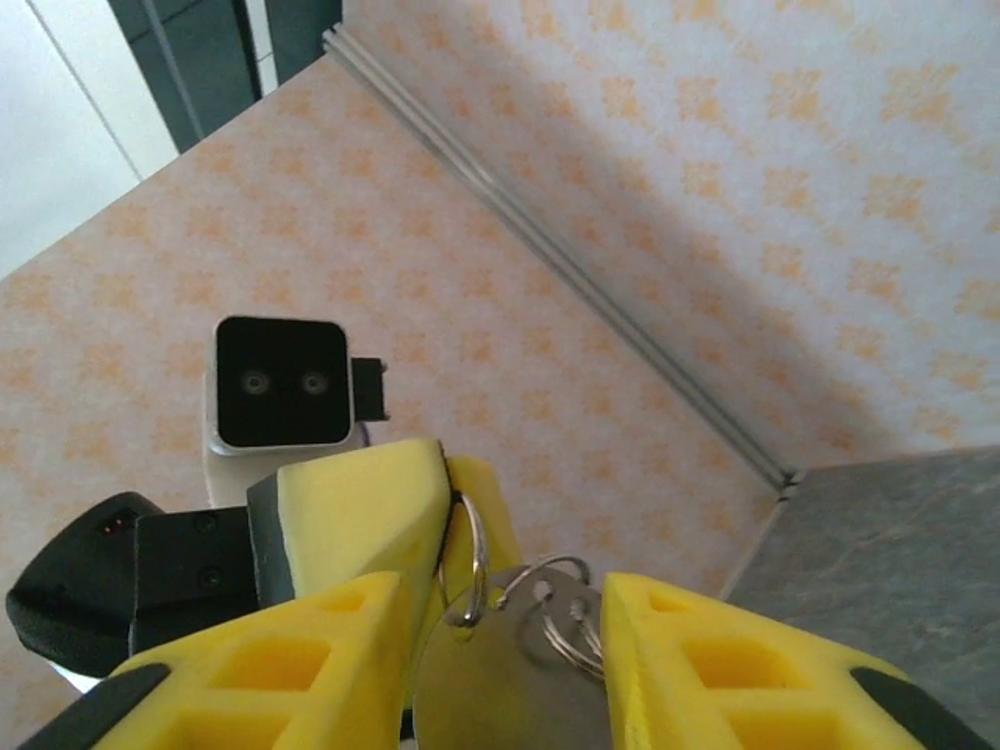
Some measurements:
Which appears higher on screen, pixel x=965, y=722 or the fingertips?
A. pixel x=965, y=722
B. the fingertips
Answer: B
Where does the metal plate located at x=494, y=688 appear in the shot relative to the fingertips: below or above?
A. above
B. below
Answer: B
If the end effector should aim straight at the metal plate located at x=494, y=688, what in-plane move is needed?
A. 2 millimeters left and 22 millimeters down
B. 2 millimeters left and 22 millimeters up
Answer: A
